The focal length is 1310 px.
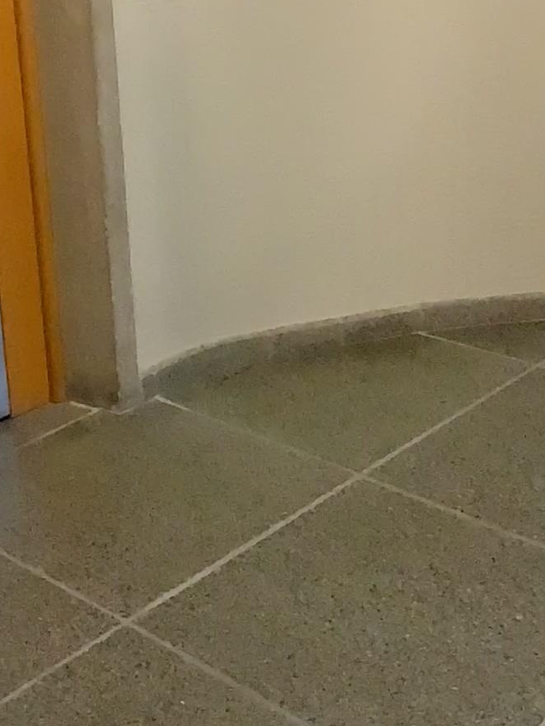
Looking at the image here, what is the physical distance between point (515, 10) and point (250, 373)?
1133 mm

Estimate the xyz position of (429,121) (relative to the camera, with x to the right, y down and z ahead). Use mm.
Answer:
(404, -621, 3362)

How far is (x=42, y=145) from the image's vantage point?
2.89 meters

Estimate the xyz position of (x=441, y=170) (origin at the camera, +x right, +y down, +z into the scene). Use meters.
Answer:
(0.44, -0.50, 3.43)

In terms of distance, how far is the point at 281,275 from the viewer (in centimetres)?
338

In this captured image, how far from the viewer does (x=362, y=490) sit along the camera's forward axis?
2.77 metres

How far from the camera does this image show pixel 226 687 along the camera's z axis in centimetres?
218

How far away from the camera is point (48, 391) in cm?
311

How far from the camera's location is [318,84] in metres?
3.22

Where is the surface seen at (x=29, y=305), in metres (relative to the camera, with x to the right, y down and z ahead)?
(-0.57, -0.13, 3.03)

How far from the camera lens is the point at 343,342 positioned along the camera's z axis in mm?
3445

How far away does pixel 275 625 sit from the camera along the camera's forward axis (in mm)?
2337

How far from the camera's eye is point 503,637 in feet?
7.52
